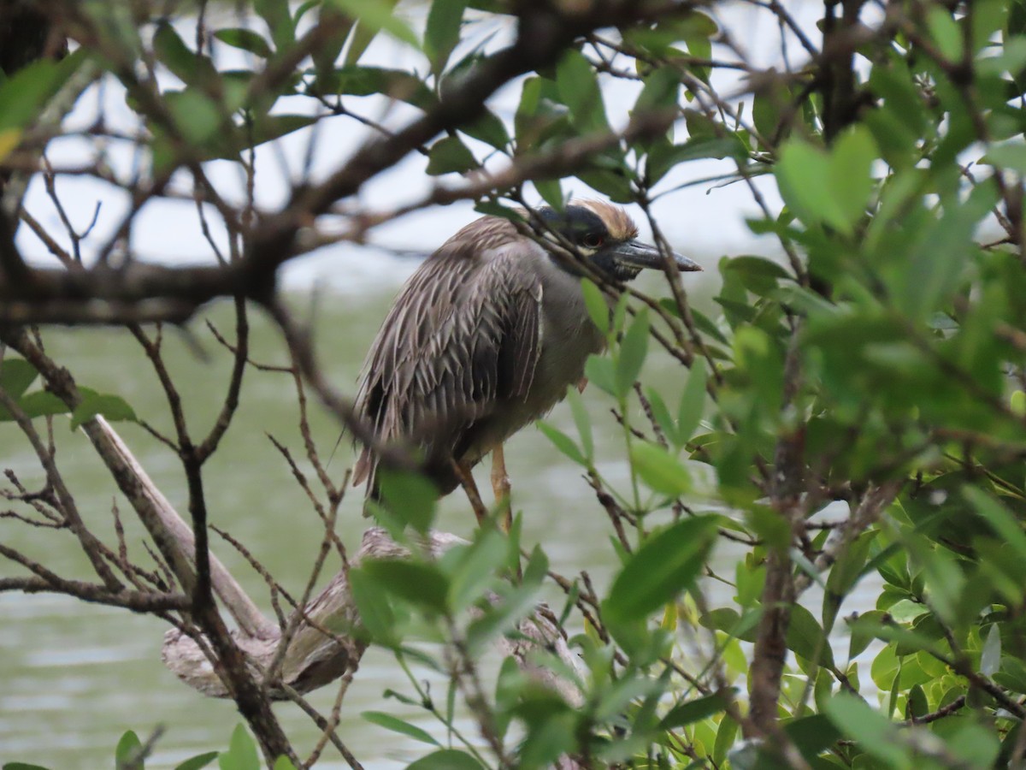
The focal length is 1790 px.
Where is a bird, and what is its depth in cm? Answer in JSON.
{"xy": [492, 338], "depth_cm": 182.5}
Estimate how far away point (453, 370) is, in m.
1.85
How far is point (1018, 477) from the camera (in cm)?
110.5
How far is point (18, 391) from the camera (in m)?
1.02
